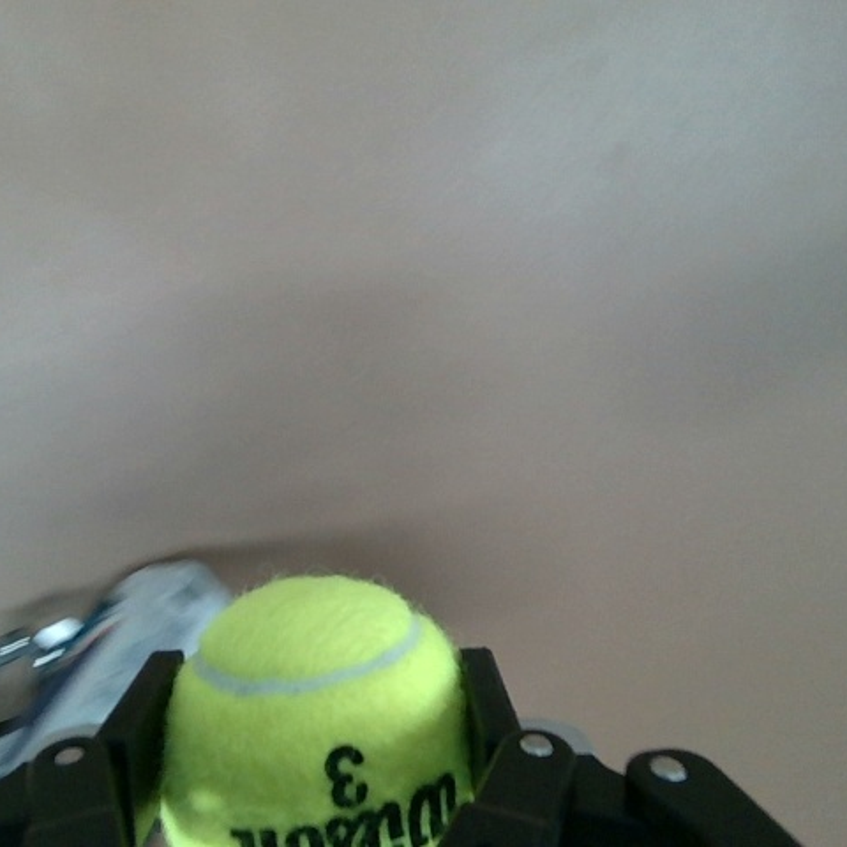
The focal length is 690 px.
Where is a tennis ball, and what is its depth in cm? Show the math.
Pixel: (316, 727)
Opposite edges: (170, 712), (463, 712)
Apparent size = 463 - 170 = 293 px
Real size ≈ 5.6 cm
Depth = focal length · real size / apparent size = 690 · 5.6 / 293 = 13.2 cm
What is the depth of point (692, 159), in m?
0.35
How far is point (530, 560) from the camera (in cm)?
41.7
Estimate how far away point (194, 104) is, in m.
0.36
